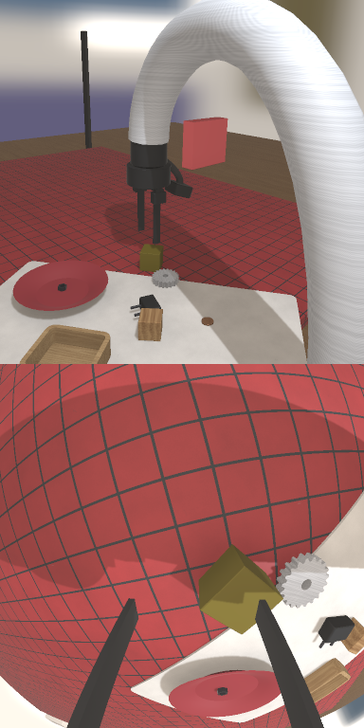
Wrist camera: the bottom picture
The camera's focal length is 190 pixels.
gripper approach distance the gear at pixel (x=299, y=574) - 4 centimeters
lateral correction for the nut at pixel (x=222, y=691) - right
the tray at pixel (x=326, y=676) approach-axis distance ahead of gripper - 3 centimeters
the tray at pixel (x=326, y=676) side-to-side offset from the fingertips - 19 centimeters right
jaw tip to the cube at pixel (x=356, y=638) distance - 21 centimeters
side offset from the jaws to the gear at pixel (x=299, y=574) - 8 centimeters right
